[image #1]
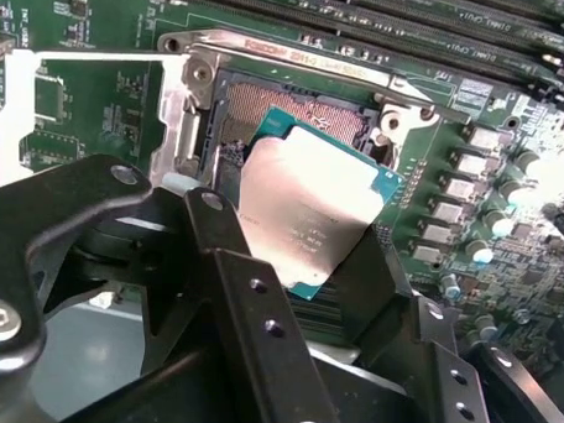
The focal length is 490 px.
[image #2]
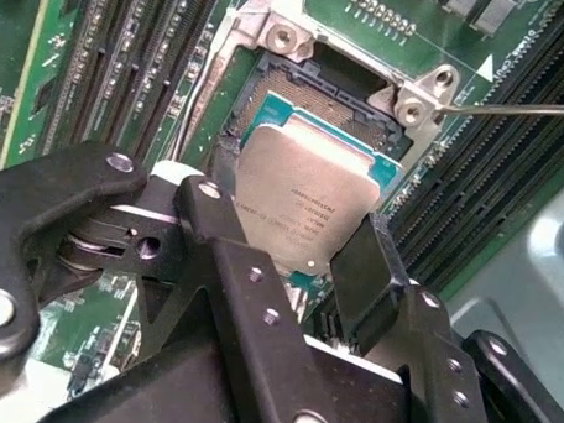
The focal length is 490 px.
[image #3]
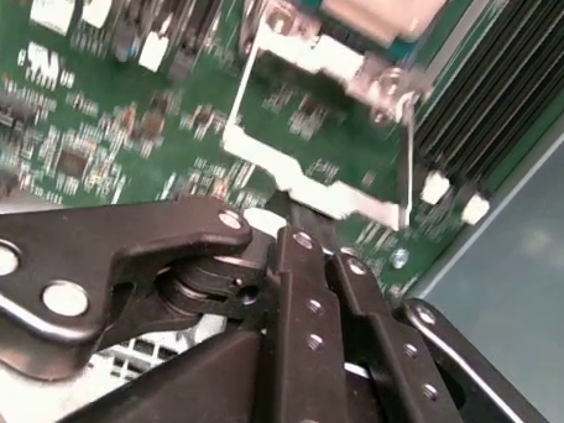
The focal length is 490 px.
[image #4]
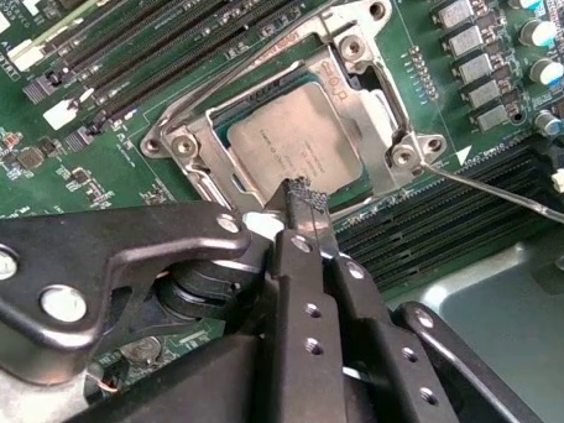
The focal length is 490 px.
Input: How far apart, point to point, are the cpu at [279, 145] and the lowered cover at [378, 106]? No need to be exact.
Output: 0.04 metres
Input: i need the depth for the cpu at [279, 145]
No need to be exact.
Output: 0.18 metres
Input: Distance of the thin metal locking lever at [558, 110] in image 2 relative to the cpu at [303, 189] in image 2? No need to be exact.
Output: 0.07 metres
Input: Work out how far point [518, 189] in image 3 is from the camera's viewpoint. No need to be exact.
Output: 0.20 metres
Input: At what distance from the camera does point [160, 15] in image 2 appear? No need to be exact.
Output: 0.14 metres
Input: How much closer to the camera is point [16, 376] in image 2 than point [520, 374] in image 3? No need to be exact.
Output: 0.11 metres
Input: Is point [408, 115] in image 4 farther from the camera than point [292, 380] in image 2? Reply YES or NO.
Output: YES
